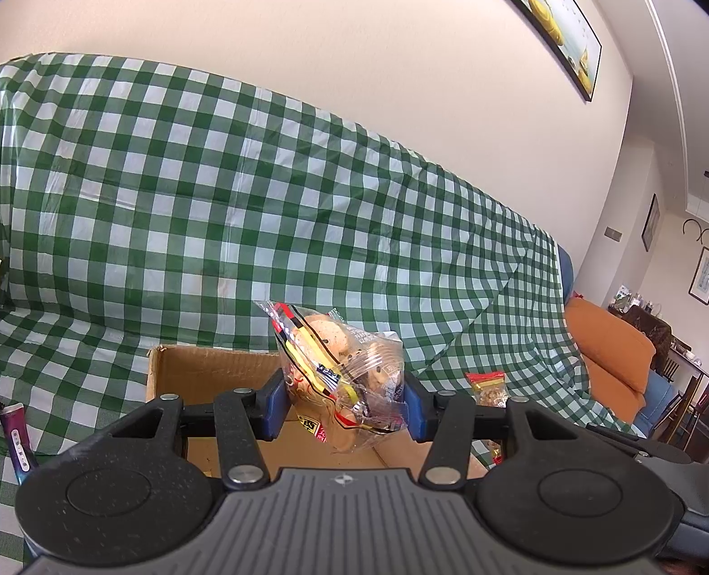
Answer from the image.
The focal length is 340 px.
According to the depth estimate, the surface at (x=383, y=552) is 4 cm from the camera.
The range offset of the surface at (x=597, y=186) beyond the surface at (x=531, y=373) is 61 cm.
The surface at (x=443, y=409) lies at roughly 10 cm from the camera.
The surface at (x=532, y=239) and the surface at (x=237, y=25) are 108 cm apart.
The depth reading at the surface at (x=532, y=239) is 105 cm.
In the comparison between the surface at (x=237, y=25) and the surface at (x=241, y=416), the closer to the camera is the surface at (x=241, y=416).
